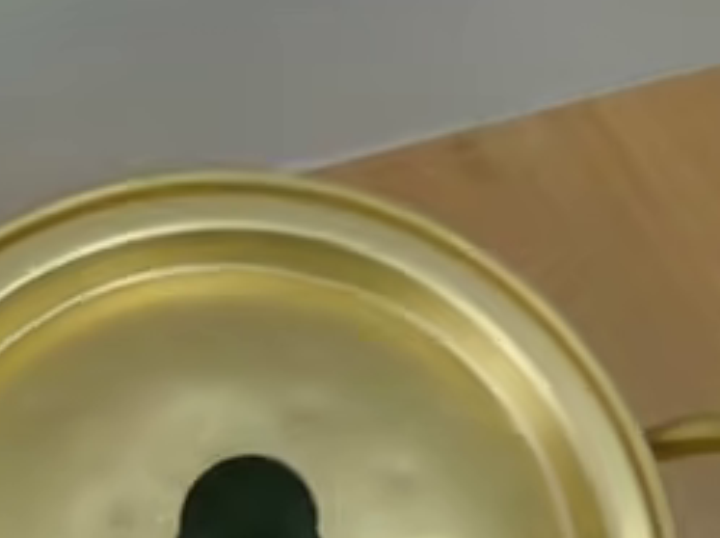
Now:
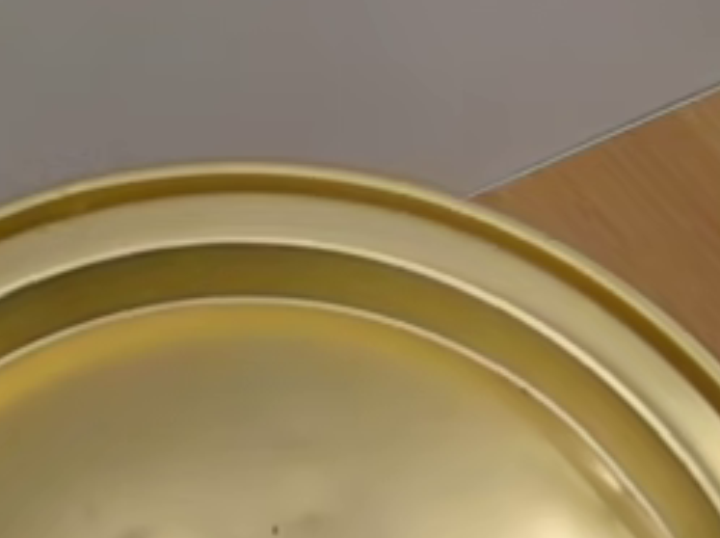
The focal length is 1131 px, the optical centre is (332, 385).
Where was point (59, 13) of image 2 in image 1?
out of view
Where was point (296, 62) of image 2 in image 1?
out of view
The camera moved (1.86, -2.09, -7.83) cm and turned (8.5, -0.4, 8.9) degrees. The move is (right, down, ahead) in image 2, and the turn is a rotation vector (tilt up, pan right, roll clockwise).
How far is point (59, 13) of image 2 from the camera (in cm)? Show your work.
Same point in image 1: out of view, so can't triangulate
Depth by eye ≈ 24.4 cm
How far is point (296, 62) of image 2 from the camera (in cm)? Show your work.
Same point in image 1: out of view, so can't triangulate
Depth by eye ≈ 29.4 cm
